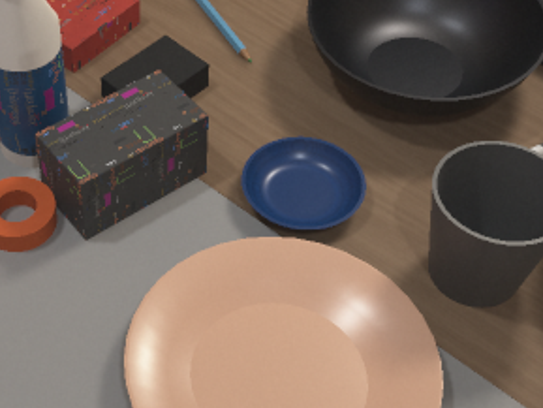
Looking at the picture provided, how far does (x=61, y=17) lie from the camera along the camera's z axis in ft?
3.091

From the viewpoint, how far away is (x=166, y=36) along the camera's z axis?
0.936 m

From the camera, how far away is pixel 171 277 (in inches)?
30.79

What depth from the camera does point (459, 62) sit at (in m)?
0.969

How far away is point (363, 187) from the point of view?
855 mm

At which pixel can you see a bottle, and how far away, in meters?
(23,59), 0.776 meters

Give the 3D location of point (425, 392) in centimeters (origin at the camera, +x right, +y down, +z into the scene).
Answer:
(9.8, 12.3, 74.4)

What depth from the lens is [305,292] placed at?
80.1cm

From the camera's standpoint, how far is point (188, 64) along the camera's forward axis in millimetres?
916

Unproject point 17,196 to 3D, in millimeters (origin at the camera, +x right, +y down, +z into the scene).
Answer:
(-198, -6, 834)

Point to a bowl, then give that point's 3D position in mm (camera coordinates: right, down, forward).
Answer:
(303,183), at (24, -16, 872)

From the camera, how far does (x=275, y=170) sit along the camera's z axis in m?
0.878
